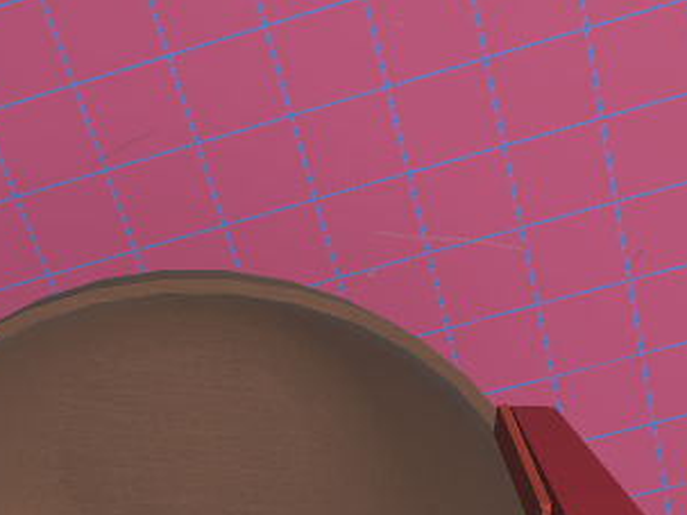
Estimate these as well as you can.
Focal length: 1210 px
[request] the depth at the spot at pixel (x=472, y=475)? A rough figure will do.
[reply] 0.27 meters.
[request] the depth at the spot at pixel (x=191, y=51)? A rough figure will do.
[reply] 0.25 meters.
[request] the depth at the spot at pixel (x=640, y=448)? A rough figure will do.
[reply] 0.32 meters.
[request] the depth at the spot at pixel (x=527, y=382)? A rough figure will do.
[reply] 0.30 meters.
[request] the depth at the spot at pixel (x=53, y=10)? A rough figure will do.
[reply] 0.24 meters.
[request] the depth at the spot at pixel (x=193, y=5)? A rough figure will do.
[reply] 0.24 meters.
